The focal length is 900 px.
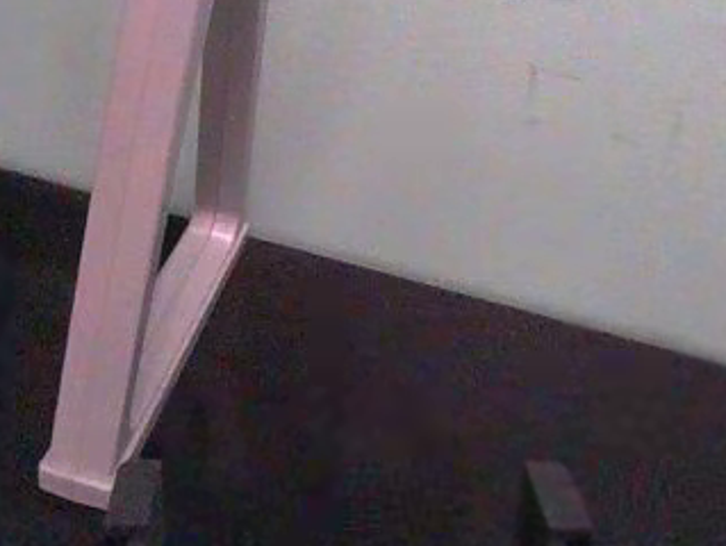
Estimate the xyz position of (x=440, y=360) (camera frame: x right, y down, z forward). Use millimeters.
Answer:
(32, 36, 387)

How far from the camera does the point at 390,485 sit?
326 mm

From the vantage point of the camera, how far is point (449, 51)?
373mm

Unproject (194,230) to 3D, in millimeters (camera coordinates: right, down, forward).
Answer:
(-75, -19, 394)

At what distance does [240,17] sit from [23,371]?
0.15 m

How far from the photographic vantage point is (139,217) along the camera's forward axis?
251 millimetres

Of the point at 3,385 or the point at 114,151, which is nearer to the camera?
the point at 114,151

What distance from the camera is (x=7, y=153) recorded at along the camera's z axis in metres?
0.43

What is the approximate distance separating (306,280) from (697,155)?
0.18m

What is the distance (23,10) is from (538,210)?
251 mm

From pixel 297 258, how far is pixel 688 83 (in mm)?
186

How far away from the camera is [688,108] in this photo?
1.228 feet

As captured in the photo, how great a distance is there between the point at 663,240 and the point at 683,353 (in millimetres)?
60

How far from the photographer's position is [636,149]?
38.7cm

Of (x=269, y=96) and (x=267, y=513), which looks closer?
(x=267, y=513)

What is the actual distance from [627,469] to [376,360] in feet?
0.35

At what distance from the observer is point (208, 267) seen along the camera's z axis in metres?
0.39

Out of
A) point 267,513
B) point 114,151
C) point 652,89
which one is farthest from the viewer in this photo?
point 652,89

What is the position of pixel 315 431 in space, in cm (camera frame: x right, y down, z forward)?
(-1.8, 5.8, 33.8)

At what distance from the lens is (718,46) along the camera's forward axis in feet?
1.18

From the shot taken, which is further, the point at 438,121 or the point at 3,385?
the point at 438,121

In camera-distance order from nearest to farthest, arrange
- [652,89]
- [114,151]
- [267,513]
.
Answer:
[114,151] → [267,513] → [652,89]

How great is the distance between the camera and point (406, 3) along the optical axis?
0.36 metres
